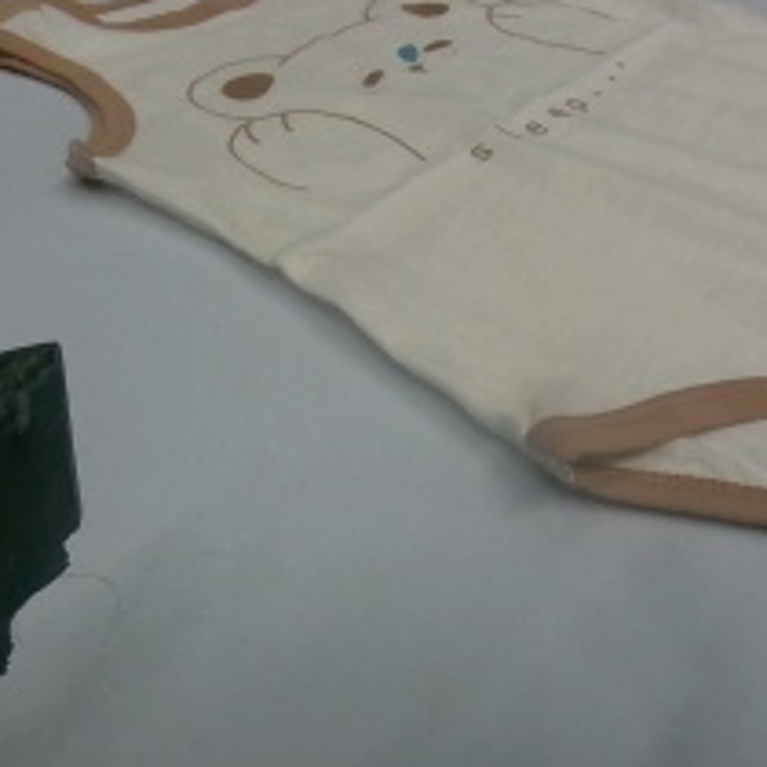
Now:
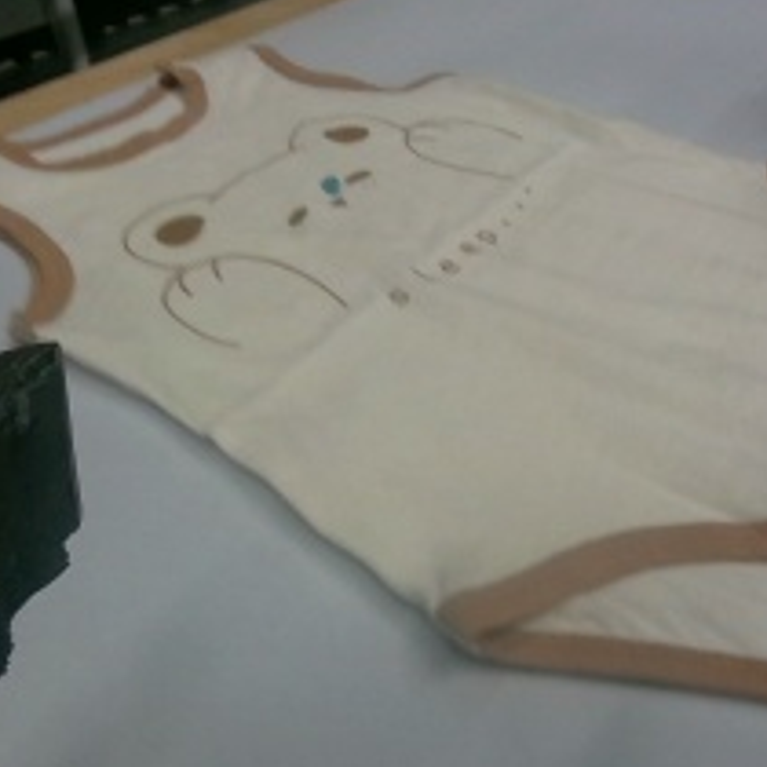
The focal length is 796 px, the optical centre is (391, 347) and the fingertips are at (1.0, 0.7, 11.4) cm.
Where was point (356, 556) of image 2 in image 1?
[435, 386]
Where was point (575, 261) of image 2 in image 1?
[674, 129]
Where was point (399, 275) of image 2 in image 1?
[482, 134]
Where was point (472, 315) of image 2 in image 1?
[562, 173]
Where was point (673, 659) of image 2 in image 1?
out of view
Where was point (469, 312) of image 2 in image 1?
[558, 170]
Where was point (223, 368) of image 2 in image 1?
[291, 207]
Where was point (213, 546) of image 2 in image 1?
[279, 369]
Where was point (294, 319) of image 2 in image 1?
[367, 168]
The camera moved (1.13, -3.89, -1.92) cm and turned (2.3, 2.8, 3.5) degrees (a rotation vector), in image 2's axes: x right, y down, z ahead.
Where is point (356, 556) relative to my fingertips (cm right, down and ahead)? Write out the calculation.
In image 1: (435, 386)
Lens distortion: small
With the camera's turn undone = (435, 386) rotated by (-2.3, -2.8, -3.5) degrees = (399, 416)
Disparity in y = 416 - 556 = -140 px
Pixels from centre = 416 - 347 = 69 px
Depth = (focal length * move down - pixels from centre * move ahead) / disparity = (796 * (-3.89) - 69 * (-1.92)) / (-140) = (-3096.44 - (-132.48)) / (-140) = -2963.96 / (-140) = 21.2 cm
Right of the camera = (x - centre x) * depth / focal length = (356 - 391) * 21.2 / 796 = -0.9 cm
Down from the camera = (y - centre y) * depth / focal length = (556 - 347) * 21.2 / 796 = 5.6 cm
From the fingertips = (right, down, depth) - fingertips = (-0.9, 5.6, 21.2) - (1.0, 0.7, 11.4) = (-1.9, 4.9, 9.8) cm
Between the fingers? no
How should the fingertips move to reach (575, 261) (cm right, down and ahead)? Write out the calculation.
In image 1: (674, 129)
Lens distortion: small
With the camera's turn undone = (674, 129) rotated by (-2.3, -2.8, -3.5) degrees = (616, 151)
Disparity in y = 151 - 261 = -110 px
Pixels from centre = 151 - 347 = -196 px
Depth = (focal length * move down - pixels from centre * move ahead) / disparity = (796 * (-3.89) - (-196) * (-1.92)) / (-110) = (-3096.44 - 376.32) / (-110) = -3472.76 / (-110) = 31.6 cm
Right of the camera = (x - centre x) * depth / focal length = (575 - 391) * 31.6 / 796 = 7.3 cm
Down from the camera = (y - centre y) * depth / focal length = (261 - 347) * 31.6 / 796 = -3.4 cm
From the fingertips = (right, down, depth) - fingertips = (7.3, -3.4, 31.6) - (1.0, 0.7, 11.4) = (6.3, -4.1, 20.2) cm
Between the fingers? no
